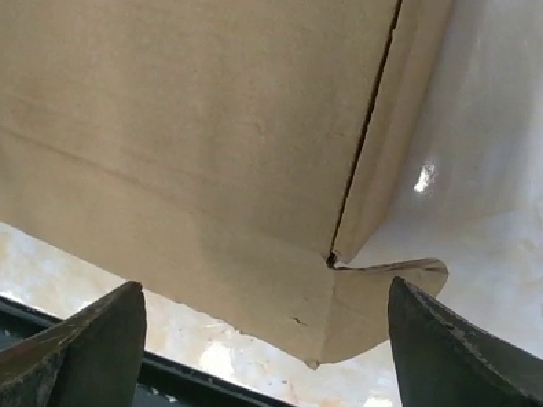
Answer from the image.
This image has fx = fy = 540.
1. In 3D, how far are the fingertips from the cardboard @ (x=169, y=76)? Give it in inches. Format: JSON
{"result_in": 2.6}
